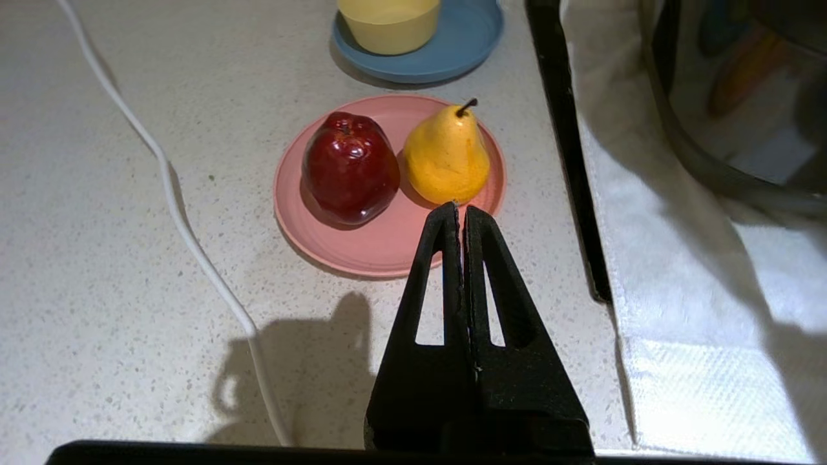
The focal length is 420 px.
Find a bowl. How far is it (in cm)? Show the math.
Pixel: (391, 24)
Edges: (348, 27), (436, 27)
Size in the image = 436 − 348 = 88 px
True size ≈ 9.4 cm
Depth = focal length × true size ÷ size in the image = 420 × 9.4 ÷ 88 = 44.9 cm
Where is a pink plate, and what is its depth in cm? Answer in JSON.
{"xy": [369, 250], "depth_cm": 33.6}
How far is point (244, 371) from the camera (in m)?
0.294
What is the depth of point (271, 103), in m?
0.437
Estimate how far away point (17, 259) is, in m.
0.352
